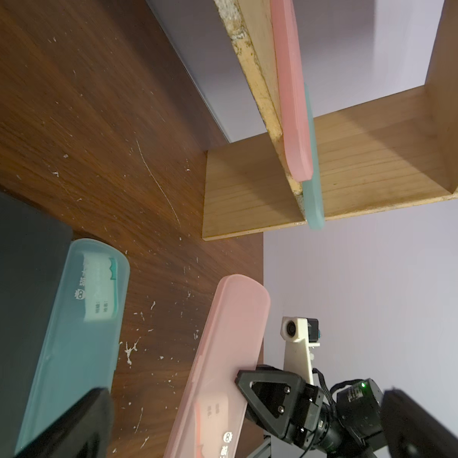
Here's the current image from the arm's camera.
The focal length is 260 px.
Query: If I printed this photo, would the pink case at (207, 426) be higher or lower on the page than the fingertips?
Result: lower
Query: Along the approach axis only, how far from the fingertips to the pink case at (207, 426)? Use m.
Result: ~0.094 m
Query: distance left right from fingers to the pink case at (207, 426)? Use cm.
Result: 4.9 cm to the left
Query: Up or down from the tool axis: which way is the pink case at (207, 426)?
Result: down
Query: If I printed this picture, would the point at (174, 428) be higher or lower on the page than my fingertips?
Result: lower
